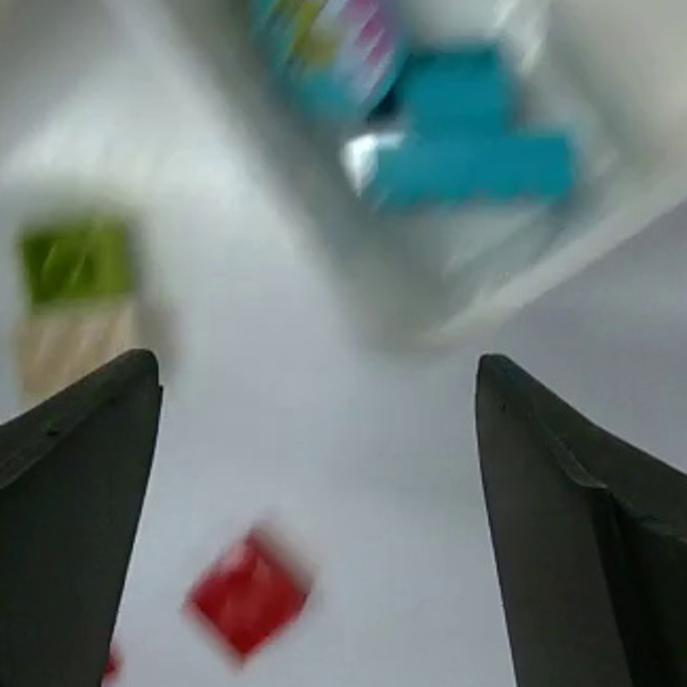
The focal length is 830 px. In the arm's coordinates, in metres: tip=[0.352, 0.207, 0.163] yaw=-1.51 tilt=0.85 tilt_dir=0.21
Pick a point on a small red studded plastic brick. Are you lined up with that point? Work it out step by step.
Small red studded plastic brick: pixel (254, 590)
Spot straight below the gripper: (361, 336)
Offset right in the image ≈ -0.050 m
Offset up in the image ≈ -0.100 m
Image right, in the arm's axes = (cos(yaw), sin(yaw)) = (cos(-1.51), sin(-1.51)) = (0.061, -0.998)
Image up, in the arm's axes = (-sin(yaw), cos(yaw)) = (0.998, 0.061)
Move = offset right × image right + offset up × image up = -0.050 × (0.061, -0.998) + (-0.100) × (0.998, 0.061) = (-0.103, 0.044) m
New position = tip + move = (0.352, 0.207) + (-0.103, 0.044) = (0.249, 0.251) m
Length of the move = √((-0.103)² + 0.044²) = 0.112 m
Lined up (within 0.02 m)? 0.112 ≥ 0.02, so no
